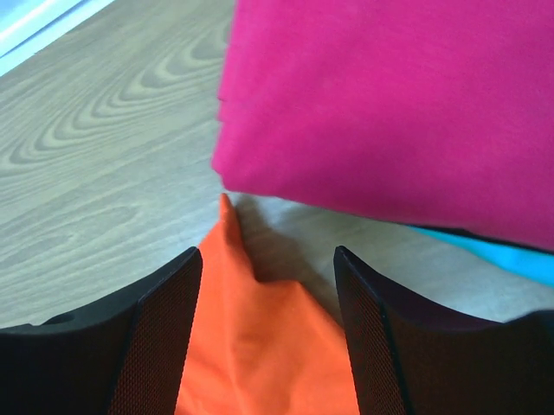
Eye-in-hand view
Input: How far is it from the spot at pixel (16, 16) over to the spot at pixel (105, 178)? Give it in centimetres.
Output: 14.1 cm
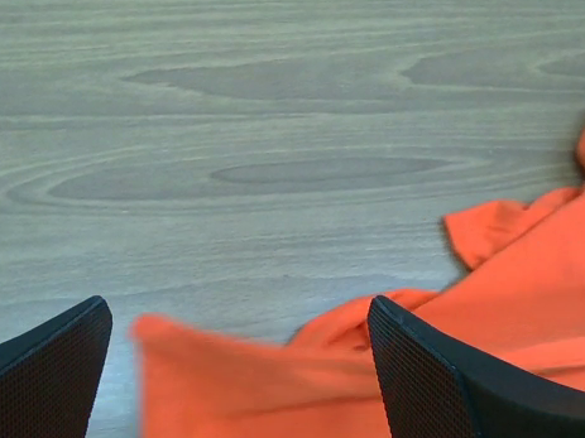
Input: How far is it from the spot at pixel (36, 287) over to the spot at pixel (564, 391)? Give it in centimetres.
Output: 25.6 cm
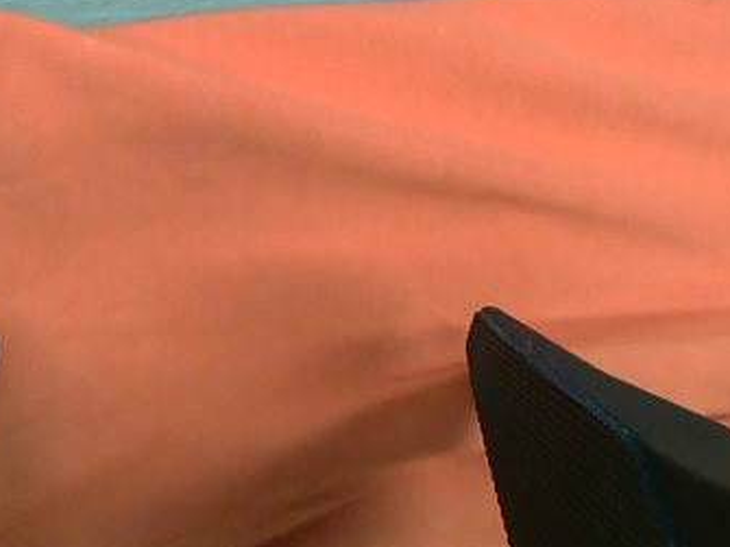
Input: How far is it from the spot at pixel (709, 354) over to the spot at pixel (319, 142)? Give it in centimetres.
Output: 9.5 cm
